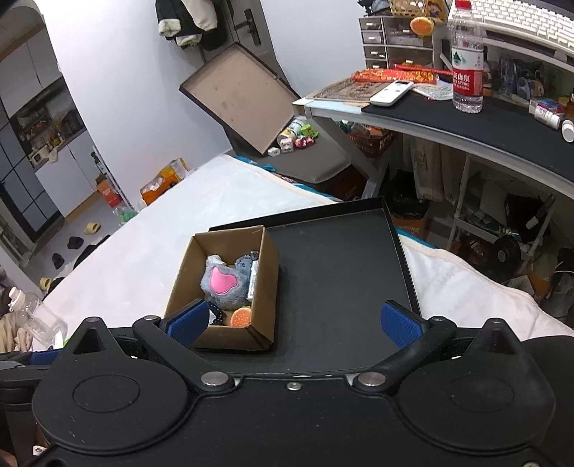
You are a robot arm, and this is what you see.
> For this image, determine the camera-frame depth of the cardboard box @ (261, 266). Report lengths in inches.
That's 16.9 in.
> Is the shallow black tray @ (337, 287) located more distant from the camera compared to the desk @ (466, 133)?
yes
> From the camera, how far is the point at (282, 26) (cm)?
Estimated at 92.9 cm.
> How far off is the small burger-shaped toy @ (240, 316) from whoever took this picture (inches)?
Maybe 16.8 in.
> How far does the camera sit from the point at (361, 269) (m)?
I'd say 0.487 m.
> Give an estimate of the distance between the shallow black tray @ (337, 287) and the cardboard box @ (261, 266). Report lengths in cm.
Somewhere around 14.6 cm.
